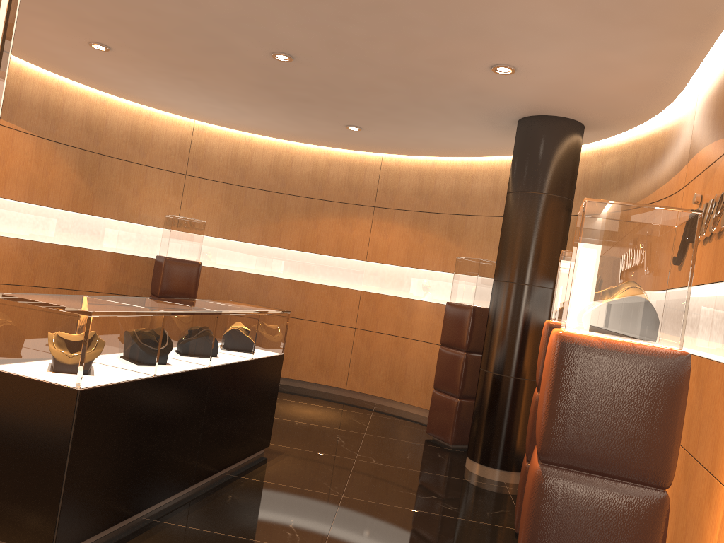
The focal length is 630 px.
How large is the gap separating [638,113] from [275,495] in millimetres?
4180

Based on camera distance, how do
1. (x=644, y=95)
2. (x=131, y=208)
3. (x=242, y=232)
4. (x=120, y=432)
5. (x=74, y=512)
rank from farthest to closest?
1. (x=242, y=232)
2. (x=131, y=208)
3. (x=644, y=95)
4. (x=120, y=432)
5. (x=74, y=512)

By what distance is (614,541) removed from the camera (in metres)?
2.19

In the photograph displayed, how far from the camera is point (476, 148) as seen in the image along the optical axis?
7.29 meters

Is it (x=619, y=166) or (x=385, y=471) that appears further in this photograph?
(x=619, y=166)

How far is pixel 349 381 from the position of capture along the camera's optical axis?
27.7ft

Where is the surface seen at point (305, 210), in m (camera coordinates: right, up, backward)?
(-0.78, 0.84, -8.64)

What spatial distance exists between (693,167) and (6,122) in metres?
6.51

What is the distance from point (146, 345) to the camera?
3.44 metres

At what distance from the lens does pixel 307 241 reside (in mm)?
8630

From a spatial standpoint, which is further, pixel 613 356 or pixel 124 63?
pixel 124 63

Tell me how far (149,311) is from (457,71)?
301 centimetres

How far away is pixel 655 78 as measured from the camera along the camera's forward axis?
4432mm

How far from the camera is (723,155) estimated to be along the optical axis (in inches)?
141

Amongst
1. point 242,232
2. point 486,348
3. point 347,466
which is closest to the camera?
point 347,466

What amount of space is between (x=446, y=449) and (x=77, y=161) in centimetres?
532

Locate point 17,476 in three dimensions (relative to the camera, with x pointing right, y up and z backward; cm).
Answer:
(-167, -99, -303)

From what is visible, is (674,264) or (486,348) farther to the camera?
(486,348)

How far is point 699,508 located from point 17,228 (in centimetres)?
685

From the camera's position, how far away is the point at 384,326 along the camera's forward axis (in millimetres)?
8322

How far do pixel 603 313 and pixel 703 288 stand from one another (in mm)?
1665

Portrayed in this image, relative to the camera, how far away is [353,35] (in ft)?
14.8

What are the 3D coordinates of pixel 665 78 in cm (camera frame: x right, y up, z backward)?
(214, 136, -442)
